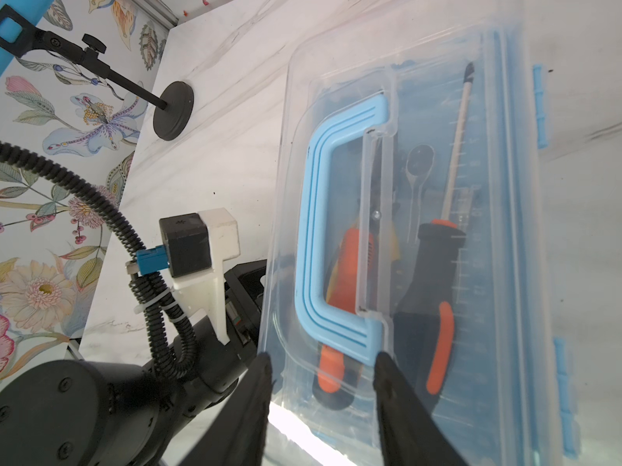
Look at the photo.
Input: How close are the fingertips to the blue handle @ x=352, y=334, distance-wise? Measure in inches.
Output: roughly 1.6 inches
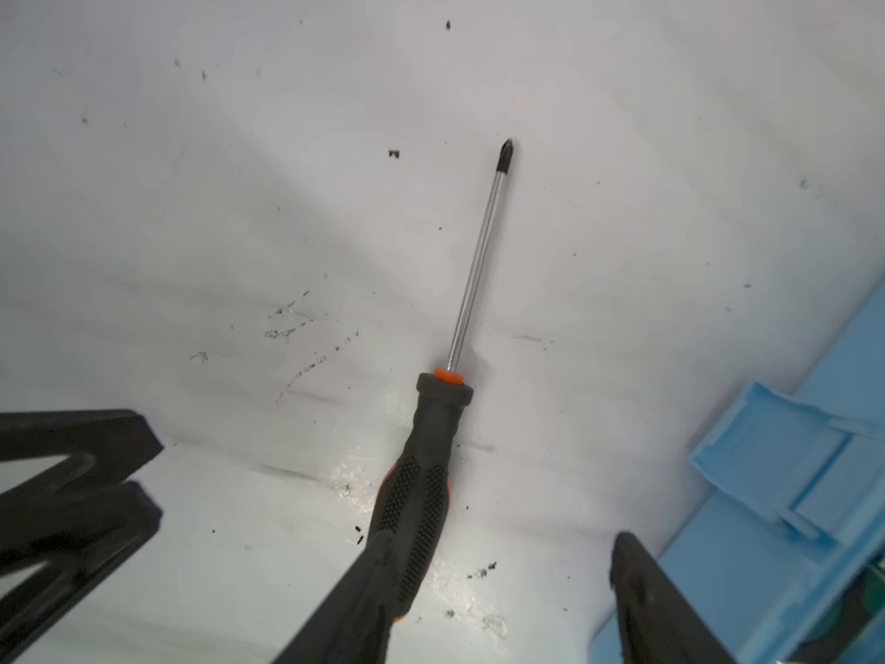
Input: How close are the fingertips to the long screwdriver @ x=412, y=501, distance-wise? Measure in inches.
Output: roughly 2.8 inches
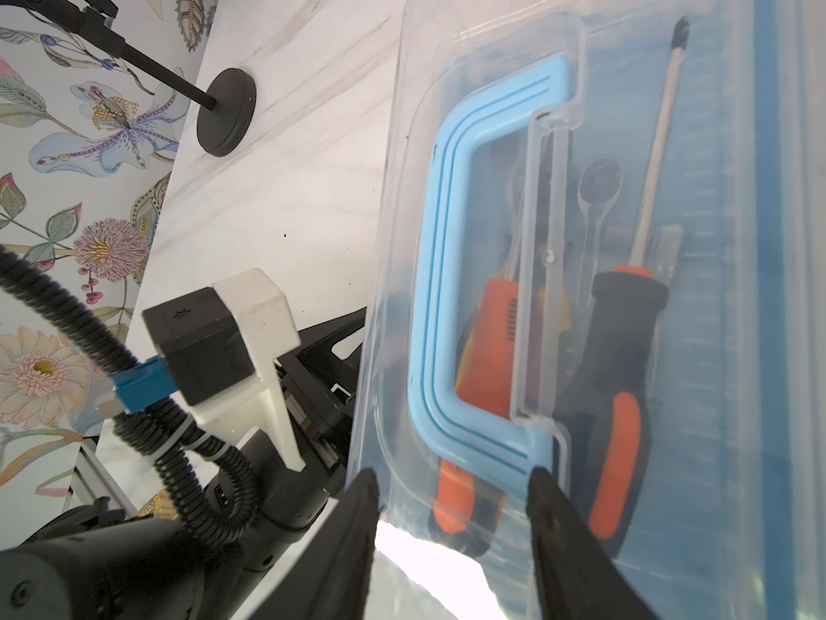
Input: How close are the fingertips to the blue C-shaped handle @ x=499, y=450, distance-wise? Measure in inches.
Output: roughly 1.0 inches
